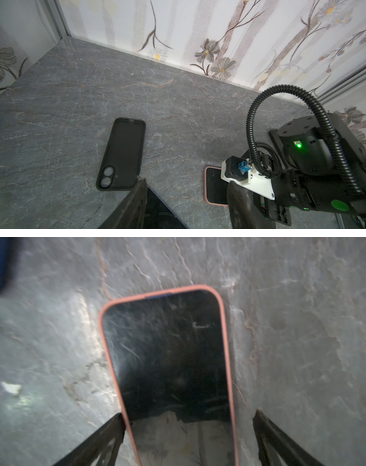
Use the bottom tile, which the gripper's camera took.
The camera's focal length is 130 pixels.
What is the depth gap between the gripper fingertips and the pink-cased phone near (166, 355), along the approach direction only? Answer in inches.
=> 0.4 in.
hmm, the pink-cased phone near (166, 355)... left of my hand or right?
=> Left.
